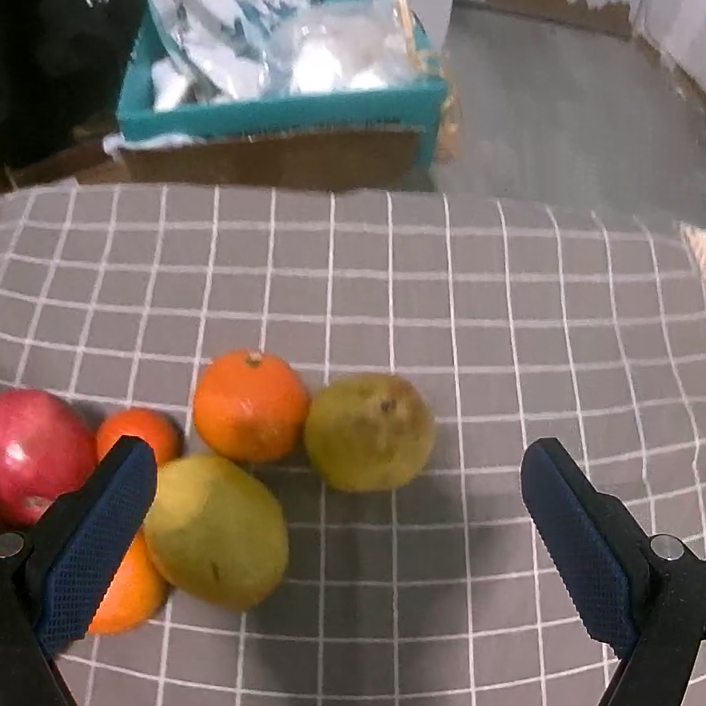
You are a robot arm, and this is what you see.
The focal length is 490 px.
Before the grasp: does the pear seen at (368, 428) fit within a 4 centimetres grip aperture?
No.

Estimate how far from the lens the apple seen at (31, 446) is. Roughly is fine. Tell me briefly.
About 20 centimetres.

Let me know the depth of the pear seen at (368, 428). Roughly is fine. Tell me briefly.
It's roughly 21 centimetres from the lens.

